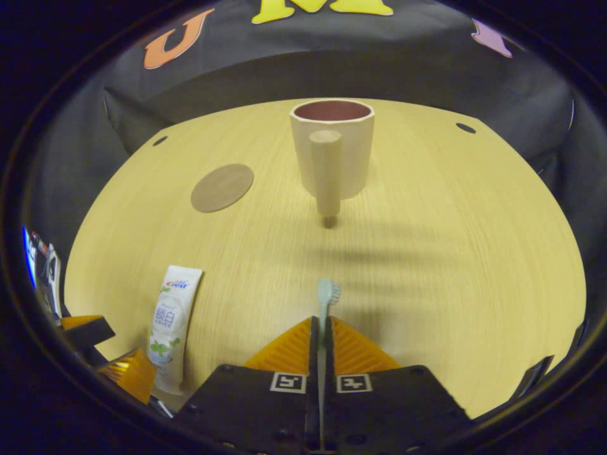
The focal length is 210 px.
Q: Give me the depth of point (163, 292).
A: 0.299 m
B: 0.042 m
C: 0.080 m
D: 0.155 m
A: D
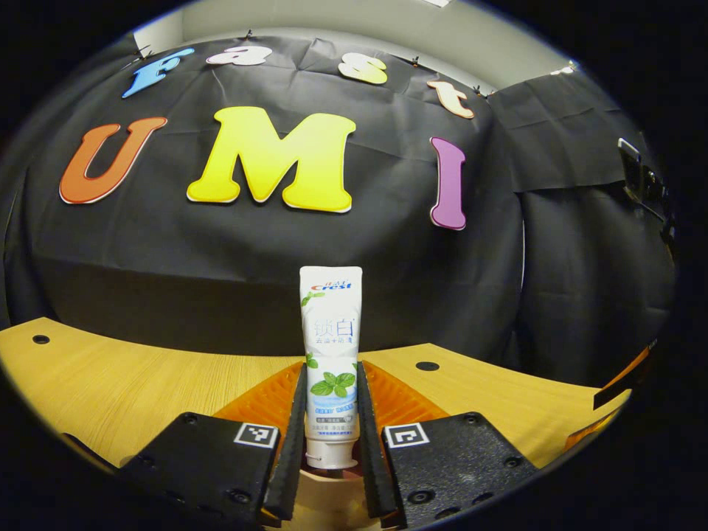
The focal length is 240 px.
Q: Give me the depth of point (476, 259).
A: 2.269 m
B: 1.217 m
C: 0.653 m
D: 0.351 m
A: C
